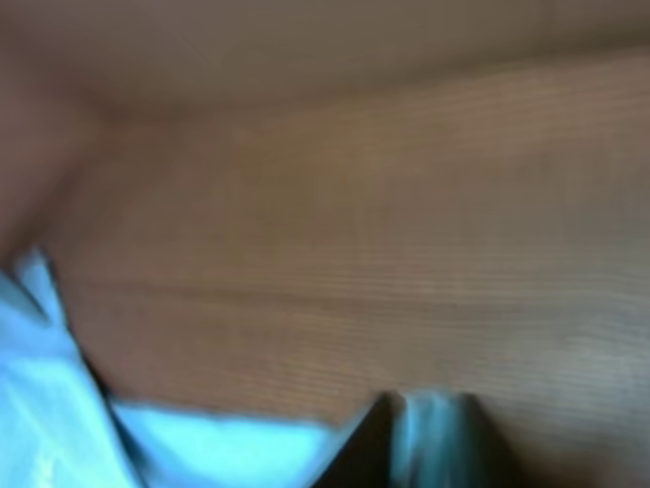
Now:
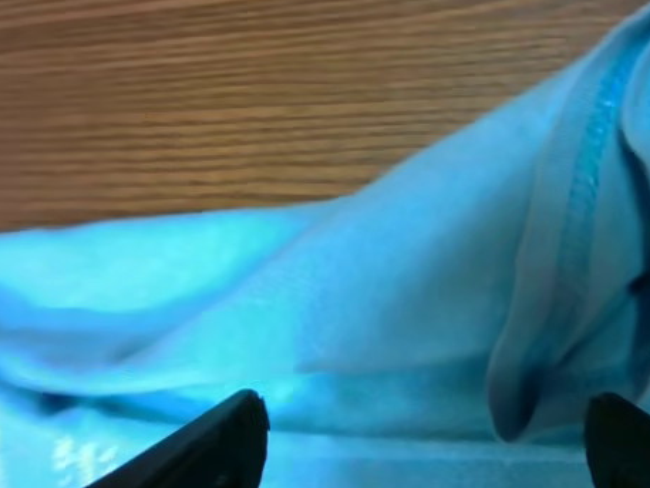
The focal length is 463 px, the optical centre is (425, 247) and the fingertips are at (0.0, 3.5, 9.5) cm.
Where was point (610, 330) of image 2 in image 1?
out of view
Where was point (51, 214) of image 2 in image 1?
[222, 401]
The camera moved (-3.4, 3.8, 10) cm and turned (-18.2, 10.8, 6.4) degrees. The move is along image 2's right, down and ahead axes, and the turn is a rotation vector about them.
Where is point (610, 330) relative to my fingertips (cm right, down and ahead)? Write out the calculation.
Match in image 1: out of view, so can't triangulate
Estimated depth ≈ 11.4 cm
Right of the camera = (x - centre x) * depth / focal length = (610 - 425) * 11.4 / 463 = 4.6 cm
Down from the camera = (y - centre y) * depth / focal length = (330 - 247) * 11.4 / 463 = 2.0 cm
From the fingertips = (right, down, depth) - fingertips = (4.6, 2.0, 11.4) - (0.0, 3.5, 9.5) = (4.6, -1.5, 1.9) cm
If I closed now, would that point be between the fingertips? no
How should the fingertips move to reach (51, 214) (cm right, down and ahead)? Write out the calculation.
Match in image 1: (222, 401)
Lens distortion: small
Without the rotation = (222, 401) rotated by (18.2, -10.8, -6.4) degrees = (136, 283)
Disparity in x = 136 - 51 = 85 px
Pixels from centre = 136 - 425 = -289 px
Depth = (focal length * move right - pixels from centre * move ahead) / disparity = (463 * (-3.4) - (-289) * 10) / 85 = (-1574.2 - (-2890)) / 85 = 1315.8 / 85 = 15.5 cm
Right of the camera ≈ -12.7 cm
Down from the camera ≈ -1.1 cm
From the fingertips = (right, down, depth) - fingertips = (-12.7, -1.1, 15.5) - (0.0, 3.5, 9.5) = (-12.7, -4.6, 6.0) cm
If I closed now, would that point be between the fingertips? no
